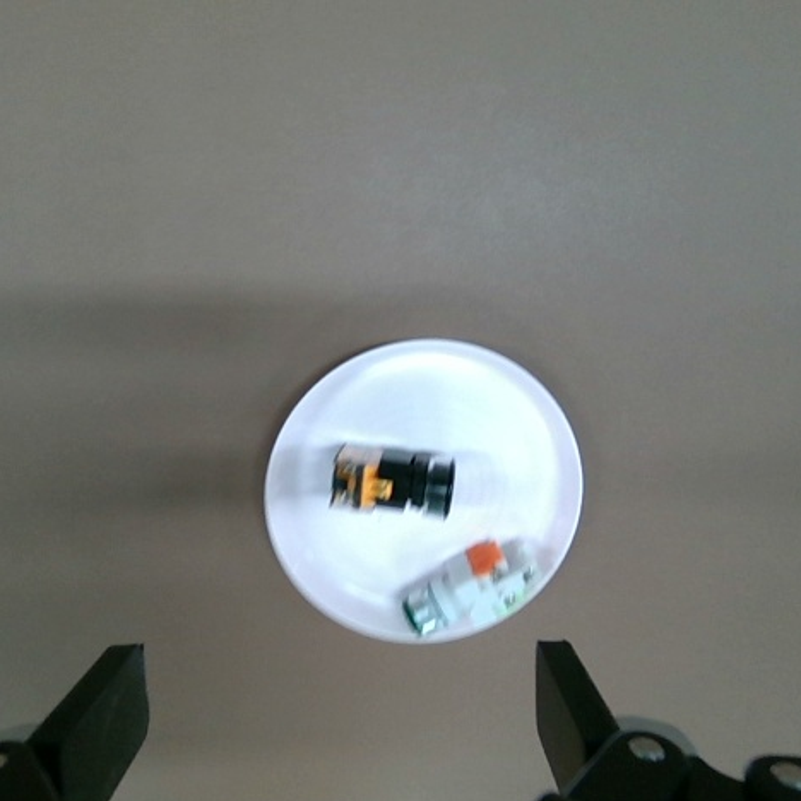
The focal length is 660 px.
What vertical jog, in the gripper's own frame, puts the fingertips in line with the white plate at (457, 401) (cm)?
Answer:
up: 4.1 centimeters
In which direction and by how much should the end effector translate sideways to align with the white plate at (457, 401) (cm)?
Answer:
right: 5.6 centimeters
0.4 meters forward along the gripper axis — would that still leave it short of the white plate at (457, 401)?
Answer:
nope
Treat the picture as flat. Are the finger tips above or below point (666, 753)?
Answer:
above
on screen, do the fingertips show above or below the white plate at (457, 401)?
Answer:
below
